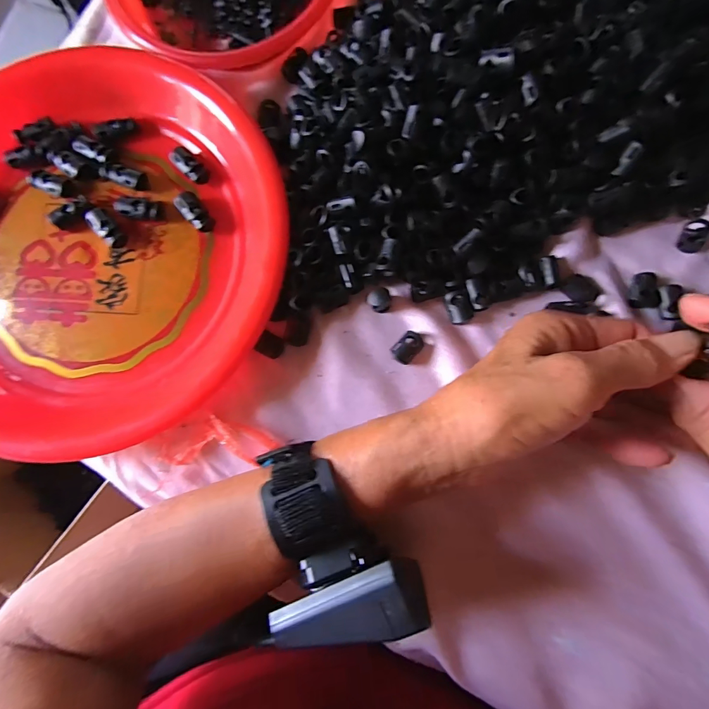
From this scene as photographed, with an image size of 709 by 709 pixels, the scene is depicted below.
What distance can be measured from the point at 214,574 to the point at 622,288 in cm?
27.4

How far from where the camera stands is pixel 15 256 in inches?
10.48

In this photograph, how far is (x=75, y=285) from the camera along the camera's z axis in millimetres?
259

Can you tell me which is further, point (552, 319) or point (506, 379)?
point (552, 319)

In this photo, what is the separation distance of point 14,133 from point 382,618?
1.212ft

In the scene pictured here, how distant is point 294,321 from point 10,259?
19.9 cm

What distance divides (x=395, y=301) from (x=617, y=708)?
247mm

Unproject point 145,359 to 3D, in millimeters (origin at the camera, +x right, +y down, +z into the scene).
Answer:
(-134, 3, 253)

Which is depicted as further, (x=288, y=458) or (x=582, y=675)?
(x=582, y=675)

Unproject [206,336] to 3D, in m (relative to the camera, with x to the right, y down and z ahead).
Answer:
(-0.094, -0.011, 0.250)

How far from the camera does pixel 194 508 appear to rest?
0.192 metres

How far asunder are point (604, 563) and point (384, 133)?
27.5 cm

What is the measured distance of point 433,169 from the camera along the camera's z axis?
23.4 centimetres

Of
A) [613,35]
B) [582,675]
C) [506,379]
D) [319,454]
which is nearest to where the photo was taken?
[506,379]

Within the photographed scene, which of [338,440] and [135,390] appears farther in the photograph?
[135,390]

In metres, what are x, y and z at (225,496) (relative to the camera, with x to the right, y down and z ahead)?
(-0.063, 0.069, 0.192)

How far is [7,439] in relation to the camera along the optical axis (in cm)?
22.8

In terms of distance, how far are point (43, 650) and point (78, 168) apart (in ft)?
0.898

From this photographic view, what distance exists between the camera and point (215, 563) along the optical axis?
18.2 cm

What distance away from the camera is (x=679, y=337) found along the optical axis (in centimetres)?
17.7

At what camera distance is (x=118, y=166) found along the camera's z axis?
0.263m

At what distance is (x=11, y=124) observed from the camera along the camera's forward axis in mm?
264

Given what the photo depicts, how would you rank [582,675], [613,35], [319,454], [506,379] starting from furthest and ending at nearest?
[613,35]
[582,675]
[319,454]
[506,379]
